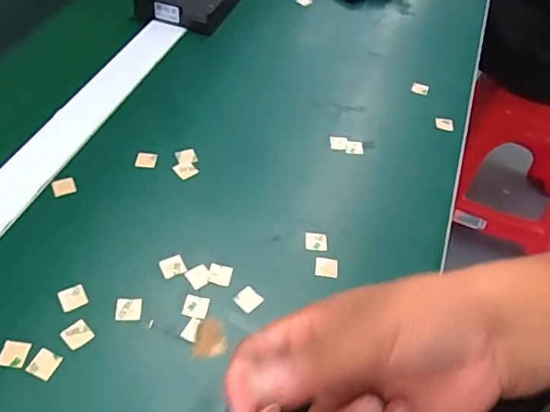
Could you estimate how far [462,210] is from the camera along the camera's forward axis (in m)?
1.27

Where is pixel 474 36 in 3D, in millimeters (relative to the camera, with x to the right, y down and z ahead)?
(241, -206, 649)

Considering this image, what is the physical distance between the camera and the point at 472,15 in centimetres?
67.5

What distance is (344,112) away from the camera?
0.50 meters

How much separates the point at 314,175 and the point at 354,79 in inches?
5.60

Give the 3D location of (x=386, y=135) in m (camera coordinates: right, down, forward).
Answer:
(0.100, -0.063, 0.477)

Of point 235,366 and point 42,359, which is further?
point 42,359

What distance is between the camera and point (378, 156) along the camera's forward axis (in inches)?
18.27

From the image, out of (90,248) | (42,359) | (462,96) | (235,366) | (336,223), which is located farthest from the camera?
(462,96)

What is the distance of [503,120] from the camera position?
43.69 inches

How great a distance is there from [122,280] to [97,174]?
0.10 m

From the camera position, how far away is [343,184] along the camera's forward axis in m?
0.44

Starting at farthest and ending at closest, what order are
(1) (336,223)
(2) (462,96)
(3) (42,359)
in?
(2) (462,96) > (1) (336,223) > (3) (42,359)

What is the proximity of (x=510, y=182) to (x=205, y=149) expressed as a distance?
1.35 meters

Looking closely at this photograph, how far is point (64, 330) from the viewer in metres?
0.33

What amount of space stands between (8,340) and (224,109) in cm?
25.9

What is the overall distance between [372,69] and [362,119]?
8.7cm

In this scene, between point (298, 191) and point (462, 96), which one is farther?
point (462, 96)

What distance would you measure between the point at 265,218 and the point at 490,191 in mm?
1290

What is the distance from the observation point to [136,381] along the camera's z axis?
31.1 cm

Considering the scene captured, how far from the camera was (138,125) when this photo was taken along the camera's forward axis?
1.467 ft

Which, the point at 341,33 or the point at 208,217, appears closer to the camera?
the point at 208,217

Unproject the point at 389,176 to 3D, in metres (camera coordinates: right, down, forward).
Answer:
(0.097, -0.025, 0.455)
